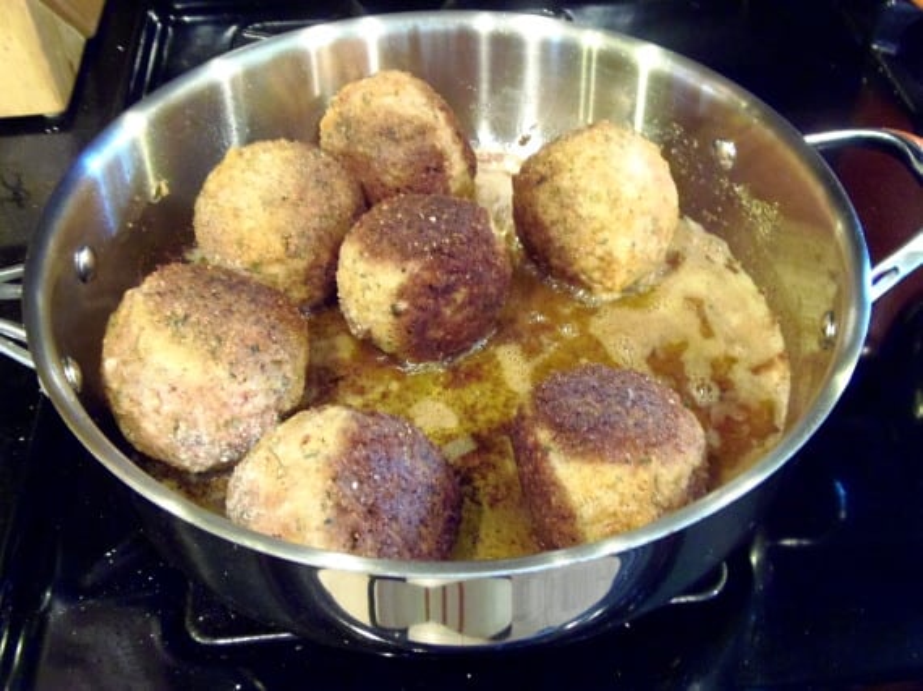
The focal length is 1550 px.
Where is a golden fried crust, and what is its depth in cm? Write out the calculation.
Pixel: (348, 486)
Opposite edges: (235, 470), (460, 502)
Size in pixels = sqrt((460 - 235)^2 + (502 - 470)^2) = 227 px
Actual size ≈ 7.2 cm
Distance = focal length * actual size / size in pixels = 1550 * 7.2 / 227 = 49.2 cm
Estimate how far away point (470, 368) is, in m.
0.602
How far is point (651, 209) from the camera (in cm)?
59.0
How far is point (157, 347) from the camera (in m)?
0.531
